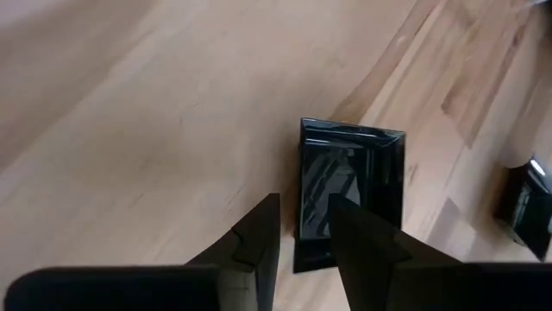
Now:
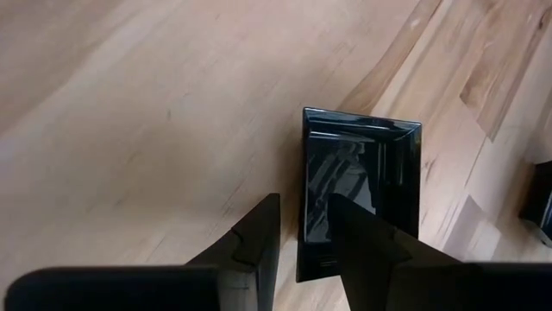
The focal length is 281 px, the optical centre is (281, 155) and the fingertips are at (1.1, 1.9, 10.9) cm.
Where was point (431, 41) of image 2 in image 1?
[416, 55]
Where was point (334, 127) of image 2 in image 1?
[327, 134]
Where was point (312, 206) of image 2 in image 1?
[305, 203]
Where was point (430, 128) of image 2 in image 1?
[414, 134]
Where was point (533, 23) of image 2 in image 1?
[508, 40]
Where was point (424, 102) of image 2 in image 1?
[409, 111]
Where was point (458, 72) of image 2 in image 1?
[440, 84]
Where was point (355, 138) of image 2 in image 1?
[346, 145]
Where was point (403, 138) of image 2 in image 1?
[389, 145]
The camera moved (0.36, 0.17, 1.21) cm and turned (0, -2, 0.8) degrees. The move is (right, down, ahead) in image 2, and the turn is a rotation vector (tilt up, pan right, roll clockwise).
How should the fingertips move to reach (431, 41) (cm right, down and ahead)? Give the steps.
Match in image 1: (416, 55)
Lens distortion: small, but the parallax is too slight for a reliable depth
Depth by eye ≈ 15.4 cm
Right of the camera = (x − centre x) × depth / focal length = (431 − 281) × 15.4 / 281 = 8.2 cm
Down from the camera = (y − centre y) × depth / focal length = (41 − 155) × 15.4 / 281 = -6.2 cm
From the fingertips = (right, down, depth) − fingertips = (8.2, -6.2, 15.4) − (1.1, 1.9, 10.9) = (7.1, -8.1, 4.5) cm
Between the fingers? no
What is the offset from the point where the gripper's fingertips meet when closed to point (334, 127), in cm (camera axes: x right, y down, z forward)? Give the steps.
Match in image 1: (327, 134)
Lens distortion: small
With the camera's turn undone = (327, 134) rotated by (0, 2, -0.8) degrees = (337, 133)
Disparity in y = 133 − 127 = 6 px, too small to triangulate
Depth by eye ≈ 11.6 cm
Right of the camera = (x − centre x) × depth / focal length = (334 − 281) × 11.6 / 281 = 2.2 cm
Down from the camera = (y − centre y) × depth / focal length = (127 − 155) × 11.6 / 281 = -1.2 cm
From the fingertips = (right, down, depth) − fingertips = (2.2, -1.2, 11.6) − (1.1, 1.9, 10.9) = (1.1, -3.1, 0.7) cm
Between the fingers? no
